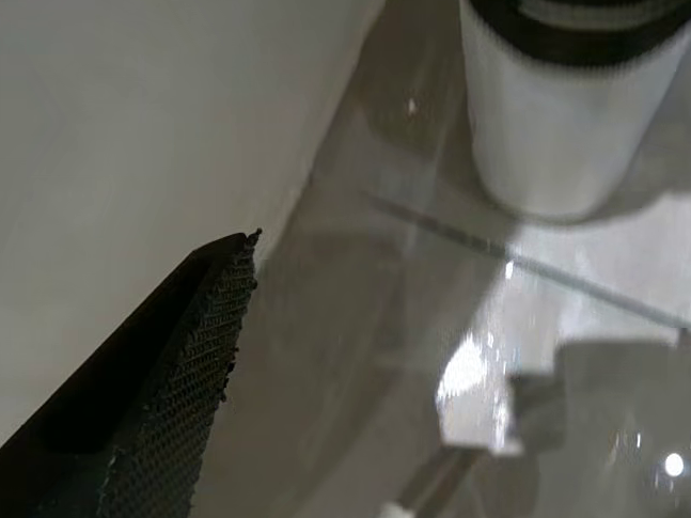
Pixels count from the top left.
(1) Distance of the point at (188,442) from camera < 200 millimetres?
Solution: Yes.
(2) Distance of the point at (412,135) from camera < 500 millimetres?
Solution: Yes.
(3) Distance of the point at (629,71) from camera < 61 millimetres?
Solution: No.
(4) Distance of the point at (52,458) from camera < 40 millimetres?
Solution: No.
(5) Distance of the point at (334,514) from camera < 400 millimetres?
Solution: Yes.
